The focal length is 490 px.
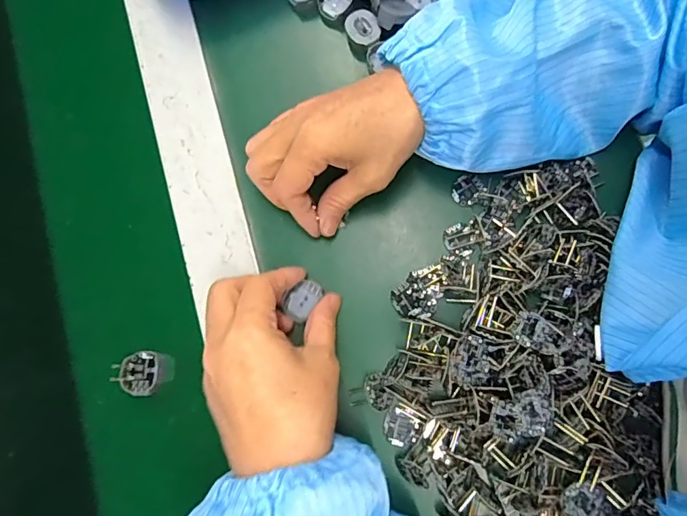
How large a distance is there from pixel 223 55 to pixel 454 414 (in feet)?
1.032

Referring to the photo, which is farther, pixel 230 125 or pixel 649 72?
pixel 230 125

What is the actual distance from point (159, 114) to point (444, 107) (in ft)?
0.739

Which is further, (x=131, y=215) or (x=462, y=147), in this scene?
(x=131, y=215)

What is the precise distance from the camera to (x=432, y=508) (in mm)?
323

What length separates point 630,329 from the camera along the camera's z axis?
0.256 metres

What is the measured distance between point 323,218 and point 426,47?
0.129 meters

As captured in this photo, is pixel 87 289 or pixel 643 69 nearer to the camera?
pixel 643 69

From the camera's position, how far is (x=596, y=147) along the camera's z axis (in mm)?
334

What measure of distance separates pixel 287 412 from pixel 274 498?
0.040m

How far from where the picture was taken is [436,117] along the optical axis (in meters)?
0.288

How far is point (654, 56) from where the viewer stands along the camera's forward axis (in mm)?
283

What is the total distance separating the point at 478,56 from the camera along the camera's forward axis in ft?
0.879

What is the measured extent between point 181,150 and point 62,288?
0.432ft

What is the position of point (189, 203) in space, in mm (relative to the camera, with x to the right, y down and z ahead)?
(-109, -40, 373)

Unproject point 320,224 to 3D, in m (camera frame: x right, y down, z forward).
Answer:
(-0.014, -0.024, 0.343)

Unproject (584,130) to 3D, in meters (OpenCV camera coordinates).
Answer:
(0.173, -0.091, 0.329)

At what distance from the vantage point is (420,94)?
11.32 inches

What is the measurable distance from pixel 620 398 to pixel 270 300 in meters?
0.225

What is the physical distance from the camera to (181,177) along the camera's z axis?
14.86 inches

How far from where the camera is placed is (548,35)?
296 mm
